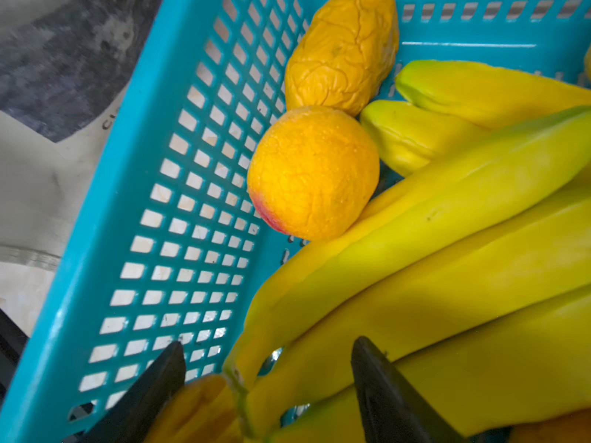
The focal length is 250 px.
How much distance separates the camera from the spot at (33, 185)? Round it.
Approximately 7 in.

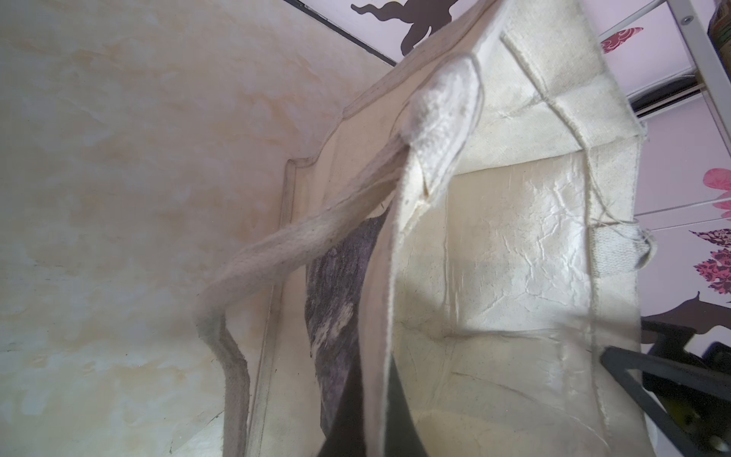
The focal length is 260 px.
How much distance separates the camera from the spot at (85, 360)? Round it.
Approximately 8 in.

